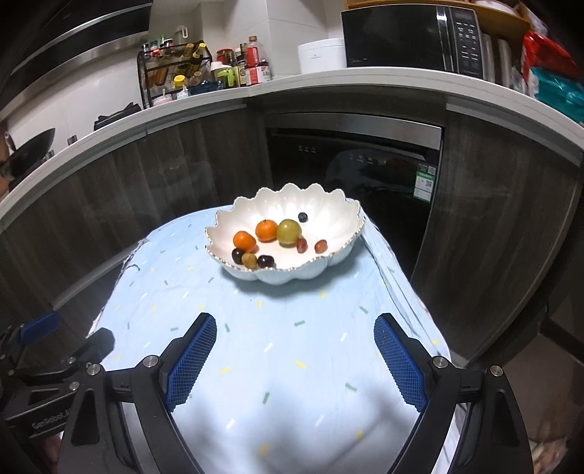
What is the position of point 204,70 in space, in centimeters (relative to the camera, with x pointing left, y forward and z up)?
(41.4, 73.1, 84.3)

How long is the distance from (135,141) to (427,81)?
0.72 m

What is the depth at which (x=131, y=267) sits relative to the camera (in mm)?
418

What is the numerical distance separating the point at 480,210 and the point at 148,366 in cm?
52.6

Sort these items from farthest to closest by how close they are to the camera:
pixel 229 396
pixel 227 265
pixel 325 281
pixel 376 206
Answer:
1. pixel 376 206
2. pixel 325 281
3. pixel 227 265
4. pixel 229 396

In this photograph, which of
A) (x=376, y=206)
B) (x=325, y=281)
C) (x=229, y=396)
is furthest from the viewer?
(x=376, y=206)

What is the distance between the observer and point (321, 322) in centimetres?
28.8

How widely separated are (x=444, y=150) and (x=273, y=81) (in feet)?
1.64

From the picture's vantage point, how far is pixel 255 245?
0.41 metres

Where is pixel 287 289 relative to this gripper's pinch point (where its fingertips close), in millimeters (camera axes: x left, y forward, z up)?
(11, 214, -21)

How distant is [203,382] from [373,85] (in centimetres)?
60.5

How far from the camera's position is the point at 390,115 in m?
0.39

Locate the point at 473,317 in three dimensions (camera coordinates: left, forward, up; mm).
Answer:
(-482, 441, -174)

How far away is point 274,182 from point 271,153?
0.12 meters

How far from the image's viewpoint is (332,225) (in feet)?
1.44

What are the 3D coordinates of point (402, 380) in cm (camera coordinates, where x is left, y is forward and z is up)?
(-4.5, 7.4, -5.3)

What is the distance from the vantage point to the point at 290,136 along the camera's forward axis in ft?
2.11

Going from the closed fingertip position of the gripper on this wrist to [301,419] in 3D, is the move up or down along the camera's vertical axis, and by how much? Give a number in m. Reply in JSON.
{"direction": "down", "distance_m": 0.138}

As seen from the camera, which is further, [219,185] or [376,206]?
[219,185]

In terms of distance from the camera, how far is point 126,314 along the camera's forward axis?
0.32 m

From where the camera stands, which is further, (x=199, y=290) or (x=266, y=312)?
(x=199, y=290)

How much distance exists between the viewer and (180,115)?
0.52 metres

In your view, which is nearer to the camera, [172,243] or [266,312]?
[266,312]

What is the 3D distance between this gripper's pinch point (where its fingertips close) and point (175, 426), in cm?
9.4

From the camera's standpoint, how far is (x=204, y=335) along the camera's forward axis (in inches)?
3.69

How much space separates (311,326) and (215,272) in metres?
0.21

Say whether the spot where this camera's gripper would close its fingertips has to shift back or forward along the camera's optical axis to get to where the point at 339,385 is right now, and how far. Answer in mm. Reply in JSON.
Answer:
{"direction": "forward", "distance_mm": 84}
